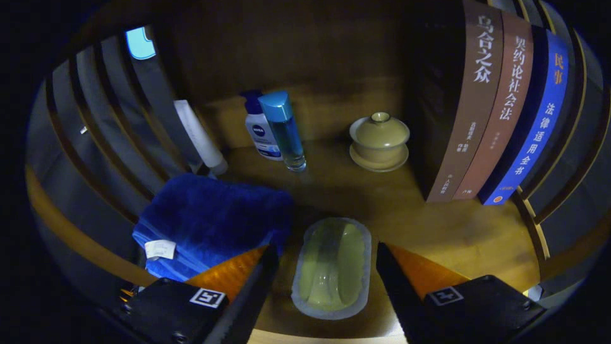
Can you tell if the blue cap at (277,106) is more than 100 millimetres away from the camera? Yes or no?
Yes.

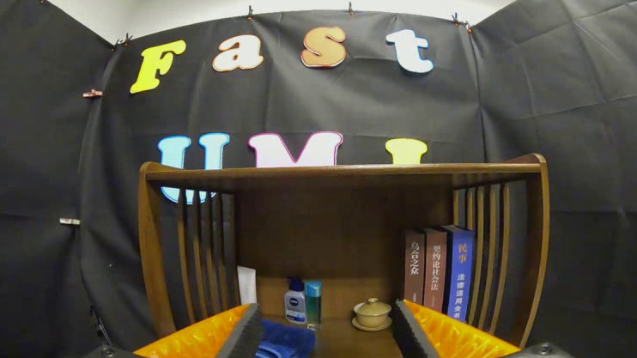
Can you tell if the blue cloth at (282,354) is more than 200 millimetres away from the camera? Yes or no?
Yes.

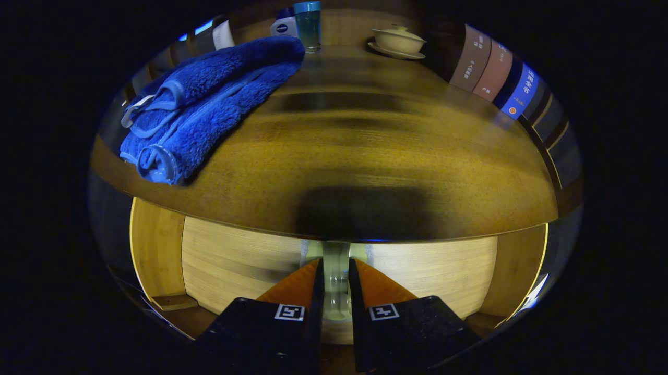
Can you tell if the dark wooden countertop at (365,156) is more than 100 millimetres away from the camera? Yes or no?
No.

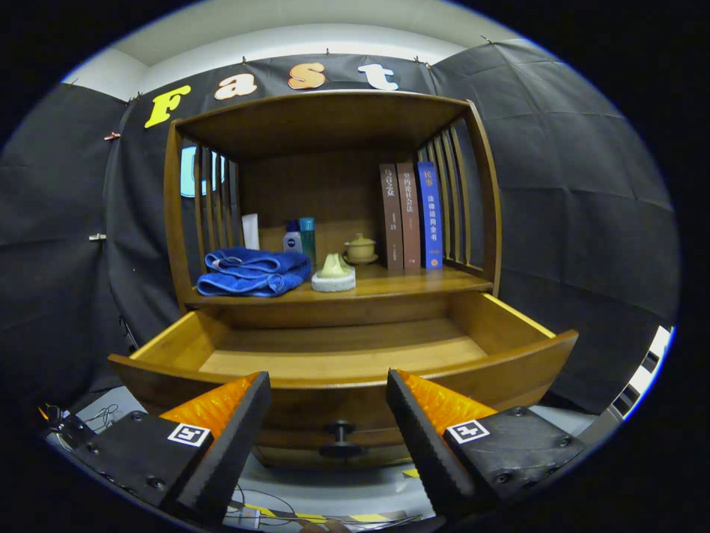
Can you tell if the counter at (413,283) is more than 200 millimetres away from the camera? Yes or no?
Yes.

